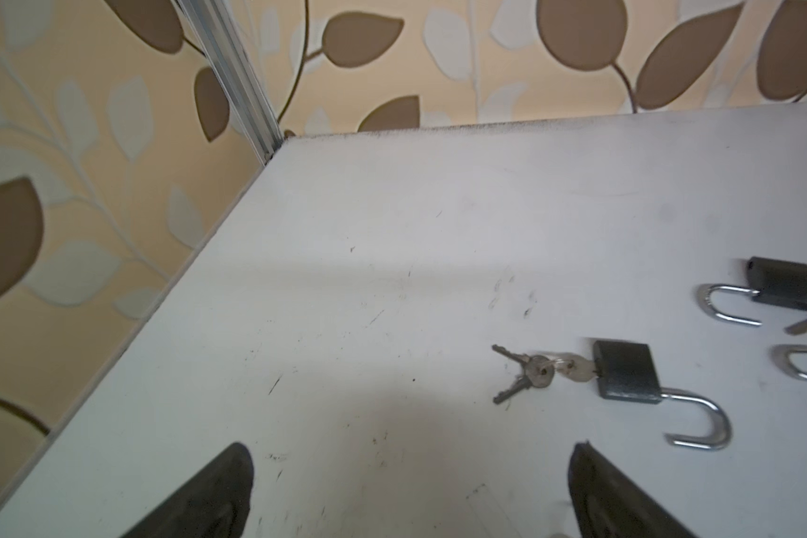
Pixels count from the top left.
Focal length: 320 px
1. Distance of the key located at (578,368) from the gripper fingertips? (Unit: cm)
Around 14.2 cm, I'd say.
